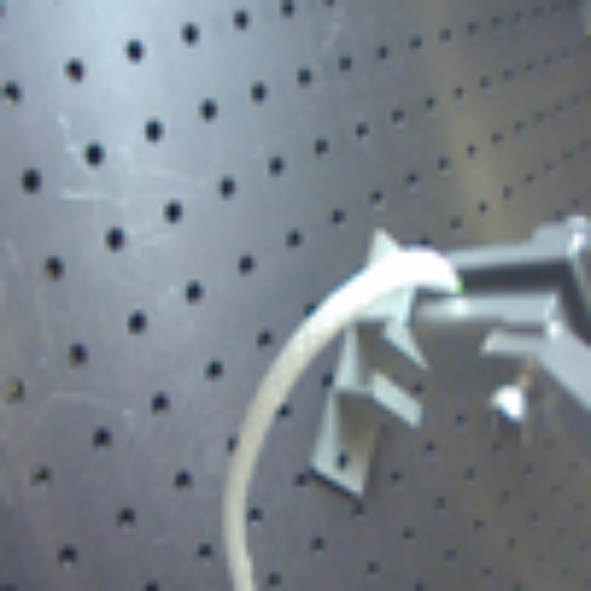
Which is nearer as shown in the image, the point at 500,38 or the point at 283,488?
the point at 283,488

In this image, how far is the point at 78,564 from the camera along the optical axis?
0.206 metres

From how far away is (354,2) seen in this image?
28.2 centimetres

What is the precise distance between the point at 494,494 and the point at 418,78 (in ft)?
0.586

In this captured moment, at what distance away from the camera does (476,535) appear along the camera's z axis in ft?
1.061

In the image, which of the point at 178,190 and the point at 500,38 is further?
the point at 500,38

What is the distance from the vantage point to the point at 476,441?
0.323m

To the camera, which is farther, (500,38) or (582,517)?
(582,517)

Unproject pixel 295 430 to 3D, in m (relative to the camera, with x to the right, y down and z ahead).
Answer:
(0.000, 0.043, 0.259)

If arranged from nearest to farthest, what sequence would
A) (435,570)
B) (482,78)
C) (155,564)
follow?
(155,564) < (435,570) < (482,78)

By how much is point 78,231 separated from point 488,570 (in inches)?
10.35

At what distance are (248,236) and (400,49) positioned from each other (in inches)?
4.52

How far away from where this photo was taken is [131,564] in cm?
21.7

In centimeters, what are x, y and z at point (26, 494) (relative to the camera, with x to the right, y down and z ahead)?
(-9.4, 5.2, 19.6)

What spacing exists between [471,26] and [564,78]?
0.098 metres

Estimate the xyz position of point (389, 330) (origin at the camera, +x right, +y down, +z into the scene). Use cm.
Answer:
(3.9, 1.1, 25.2)

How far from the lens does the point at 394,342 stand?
253mm

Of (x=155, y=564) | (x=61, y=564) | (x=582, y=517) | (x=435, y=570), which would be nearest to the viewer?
(x=61, y=564)

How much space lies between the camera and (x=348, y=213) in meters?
0.276

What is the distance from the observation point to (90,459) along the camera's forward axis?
0.690 feet

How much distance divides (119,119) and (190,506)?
4.47 inches

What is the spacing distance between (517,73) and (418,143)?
101 millimetres

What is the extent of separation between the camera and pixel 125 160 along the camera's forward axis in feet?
0.722
